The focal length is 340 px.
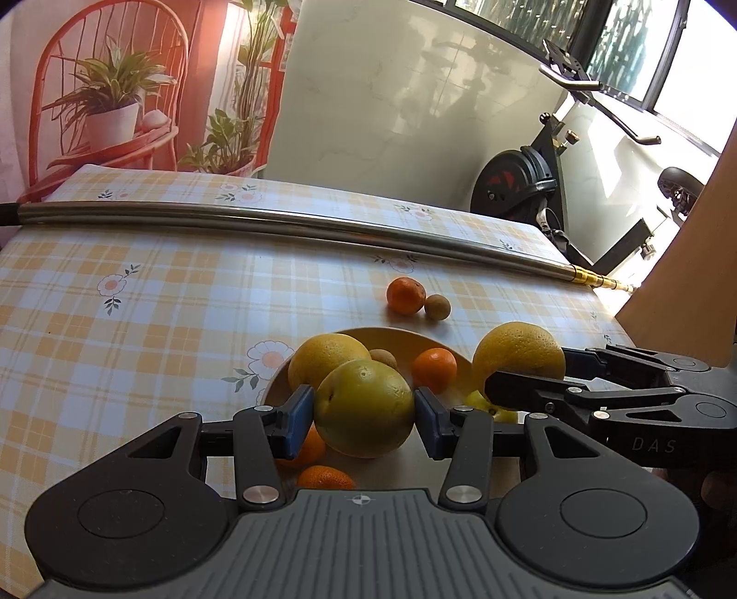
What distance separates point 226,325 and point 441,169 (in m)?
1.486

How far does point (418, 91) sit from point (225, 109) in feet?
2.692

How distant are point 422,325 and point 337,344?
0.146 metres

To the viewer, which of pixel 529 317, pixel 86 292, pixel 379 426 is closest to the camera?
pixel 379 426

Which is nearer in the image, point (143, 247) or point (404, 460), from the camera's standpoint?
point (404, 460)

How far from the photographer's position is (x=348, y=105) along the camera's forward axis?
121.1 centimetres

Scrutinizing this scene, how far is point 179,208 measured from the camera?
0.329 m

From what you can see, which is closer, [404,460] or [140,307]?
[404,460]

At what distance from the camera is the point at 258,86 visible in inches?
34.28

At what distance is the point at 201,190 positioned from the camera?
0.417m

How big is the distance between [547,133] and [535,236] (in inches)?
28.93

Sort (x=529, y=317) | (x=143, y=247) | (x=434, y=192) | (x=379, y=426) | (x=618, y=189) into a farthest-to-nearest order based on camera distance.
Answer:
(x=434, y=192)
(x=618, y=189)
(x=529, y=317)
(x=143, y=247)
(x=379, y=426)

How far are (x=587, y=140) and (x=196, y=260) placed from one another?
1525 mm

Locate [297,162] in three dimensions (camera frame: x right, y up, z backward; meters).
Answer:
(-0.270, 0.628, -1.340)

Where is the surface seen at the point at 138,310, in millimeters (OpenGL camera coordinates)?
(-192, 1, -252)

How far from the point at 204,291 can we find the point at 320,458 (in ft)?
0.597

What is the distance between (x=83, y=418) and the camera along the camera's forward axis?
0.172 metres

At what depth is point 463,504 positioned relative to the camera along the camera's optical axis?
2.29 inches

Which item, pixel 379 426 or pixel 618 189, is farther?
pixel 618 189

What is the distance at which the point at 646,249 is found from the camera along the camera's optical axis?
690 millimetres

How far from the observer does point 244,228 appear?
359 mm

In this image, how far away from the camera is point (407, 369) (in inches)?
11.08

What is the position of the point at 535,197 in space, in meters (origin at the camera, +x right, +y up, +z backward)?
(0.629, 0.418, -1.093)
